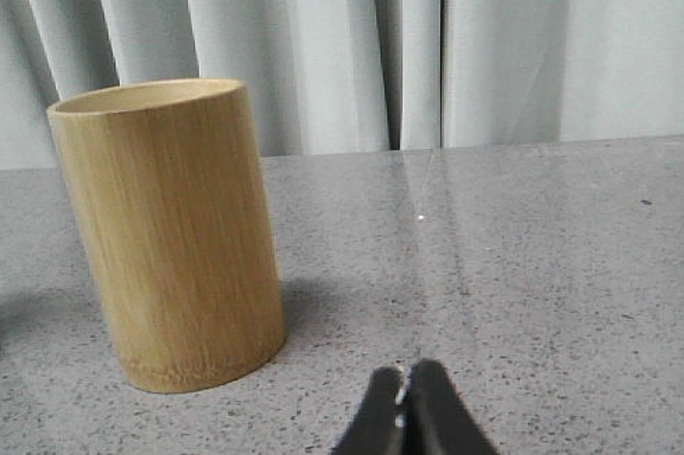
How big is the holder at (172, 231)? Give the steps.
Real span ~ 14.7 cm
Opposite edges: (143, 84), (204, 388)
Apparent span = sqrt((204 - 143)**2 + (388 - 84)**2) = 310 px
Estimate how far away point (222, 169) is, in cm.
28.5
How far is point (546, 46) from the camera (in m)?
0.669
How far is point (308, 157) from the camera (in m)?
0.687
